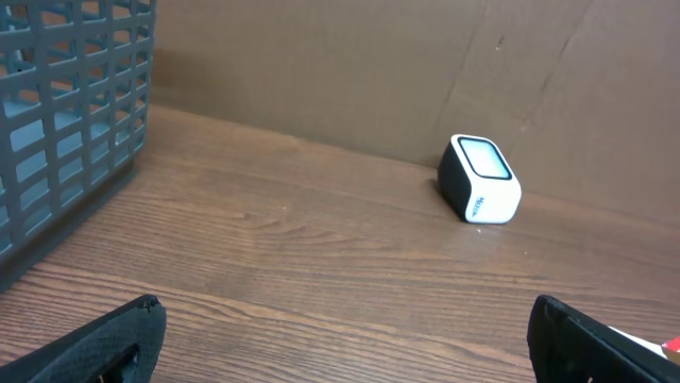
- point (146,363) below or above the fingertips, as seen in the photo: below
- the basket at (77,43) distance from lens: 235 millimeters
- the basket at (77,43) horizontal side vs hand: left
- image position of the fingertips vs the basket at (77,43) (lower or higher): lower
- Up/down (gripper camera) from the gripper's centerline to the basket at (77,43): up
